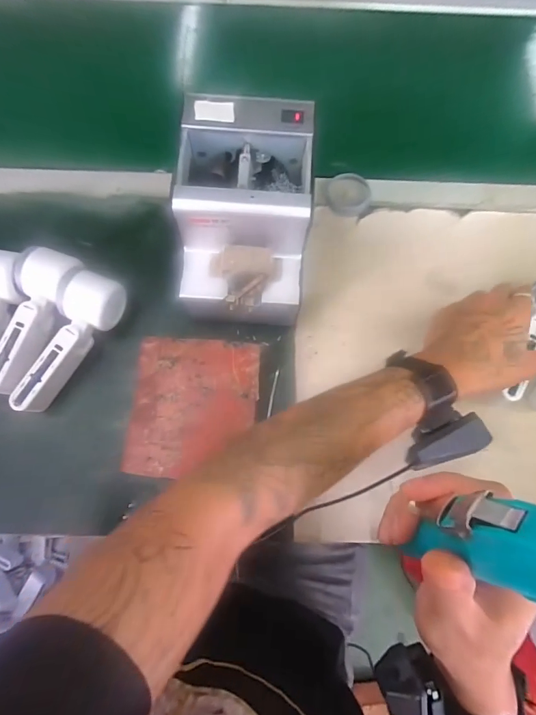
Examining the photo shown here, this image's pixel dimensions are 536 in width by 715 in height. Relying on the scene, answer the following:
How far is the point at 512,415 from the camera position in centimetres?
43.8

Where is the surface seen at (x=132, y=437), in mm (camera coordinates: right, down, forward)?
(-134, 79, 378)

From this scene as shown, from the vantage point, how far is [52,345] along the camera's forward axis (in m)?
0.394

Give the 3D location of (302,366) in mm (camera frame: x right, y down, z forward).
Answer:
(41, 10, 448)

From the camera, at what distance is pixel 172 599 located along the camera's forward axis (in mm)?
210

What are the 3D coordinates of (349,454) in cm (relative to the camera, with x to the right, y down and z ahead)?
(6.4, 7.6, 30.1)

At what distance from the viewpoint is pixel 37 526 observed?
0.518 metres

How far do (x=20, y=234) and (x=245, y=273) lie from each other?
0.972 ft

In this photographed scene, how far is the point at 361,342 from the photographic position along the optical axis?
0.464m

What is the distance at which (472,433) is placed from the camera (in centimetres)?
33.2

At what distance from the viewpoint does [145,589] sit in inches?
8.10

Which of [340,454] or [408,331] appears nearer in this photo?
[340,454]

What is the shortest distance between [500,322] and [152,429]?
351 mm

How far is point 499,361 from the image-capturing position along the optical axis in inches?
13.93

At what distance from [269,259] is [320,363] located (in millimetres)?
140

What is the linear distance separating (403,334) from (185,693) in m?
0.397

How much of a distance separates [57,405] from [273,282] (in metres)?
0.284

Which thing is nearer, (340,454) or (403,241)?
(340,454)

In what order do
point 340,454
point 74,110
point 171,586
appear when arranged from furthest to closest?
point 74,110 > point 340,454 > point 171,586

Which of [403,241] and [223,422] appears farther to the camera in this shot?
[403,241]

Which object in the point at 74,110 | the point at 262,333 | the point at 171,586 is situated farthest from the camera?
the point at 74,110

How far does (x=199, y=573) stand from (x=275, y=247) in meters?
0.287

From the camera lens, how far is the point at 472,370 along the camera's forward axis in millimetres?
357
